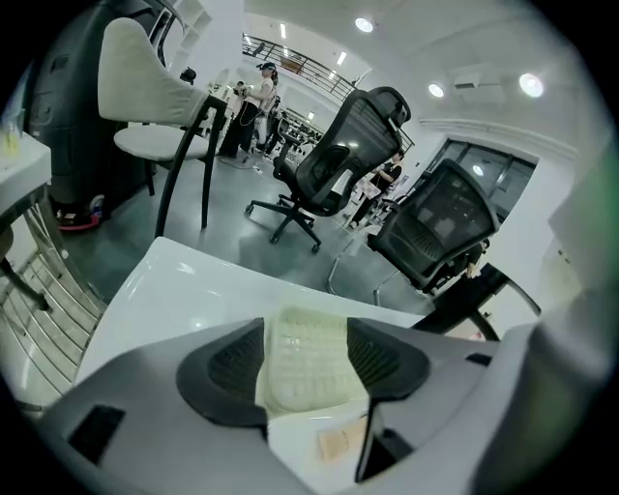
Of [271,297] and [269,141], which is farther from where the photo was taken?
[269,141]

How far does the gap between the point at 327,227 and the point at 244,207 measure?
100.5 centimetres

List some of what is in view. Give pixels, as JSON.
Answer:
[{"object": "dish", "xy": [308, 363]}]

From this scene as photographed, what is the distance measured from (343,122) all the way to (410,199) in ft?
1.678

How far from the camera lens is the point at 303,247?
1144 millimetres

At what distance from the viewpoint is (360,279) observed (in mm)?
1257

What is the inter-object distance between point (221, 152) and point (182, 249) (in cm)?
251.1

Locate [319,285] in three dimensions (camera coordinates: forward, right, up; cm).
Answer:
(92.6, 7.0, -24.9)

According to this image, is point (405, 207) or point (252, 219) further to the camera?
point (252, 219)

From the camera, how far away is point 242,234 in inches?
34.89

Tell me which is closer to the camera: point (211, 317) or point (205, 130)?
point (211, 317)

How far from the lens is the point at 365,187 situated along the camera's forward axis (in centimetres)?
178.5

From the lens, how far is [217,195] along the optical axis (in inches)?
40.60

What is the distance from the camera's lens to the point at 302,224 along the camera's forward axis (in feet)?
3.822

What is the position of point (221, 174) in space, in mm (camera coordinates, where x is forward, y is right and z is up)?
(1338, -943, 787)

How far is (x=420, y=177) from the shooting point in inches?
163.65

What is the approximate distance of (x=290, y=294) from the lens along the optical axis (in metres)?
0.146

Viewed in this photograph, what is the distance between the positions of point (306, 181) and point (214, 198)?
0.746 m
